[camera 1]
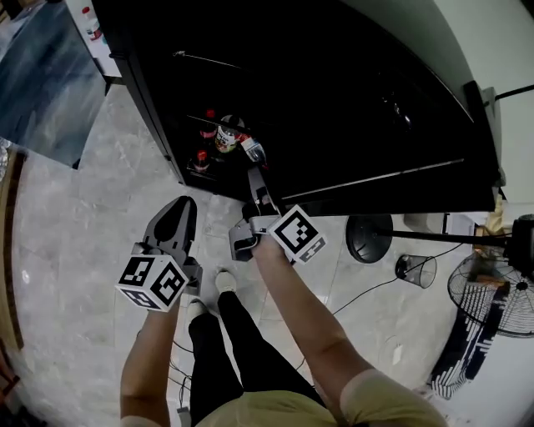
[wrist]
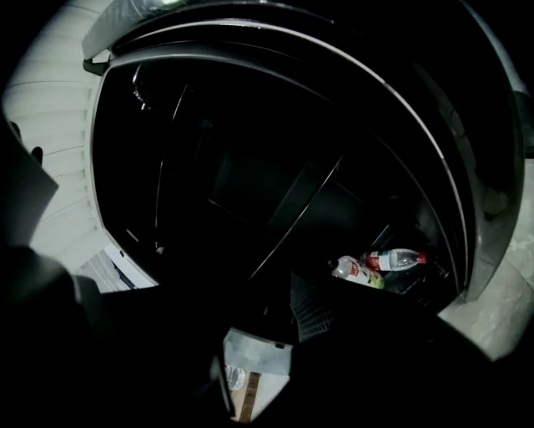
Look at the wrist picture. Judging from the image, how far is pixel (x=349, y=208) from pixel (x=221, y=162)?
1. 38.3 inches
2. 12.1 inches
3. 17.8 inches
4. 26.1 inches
3
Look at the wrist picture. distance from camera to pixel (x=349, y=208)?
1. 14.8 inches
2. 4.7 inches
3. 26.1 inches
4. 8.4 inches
1
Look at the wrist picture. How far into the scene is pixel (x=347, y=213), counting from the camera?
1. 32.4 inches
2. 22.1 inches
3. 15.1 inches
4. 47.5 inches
3
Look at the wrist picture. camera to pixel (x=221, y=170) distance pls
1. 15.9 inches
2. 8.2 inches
1
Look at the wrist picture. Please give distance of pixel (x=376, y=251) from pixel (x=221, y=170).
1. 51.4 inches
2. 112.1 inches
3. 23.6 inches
3
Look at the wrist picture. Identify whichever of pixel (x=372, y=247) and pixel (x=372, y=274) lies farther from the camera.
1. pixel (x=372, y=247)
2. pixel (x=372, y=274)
1
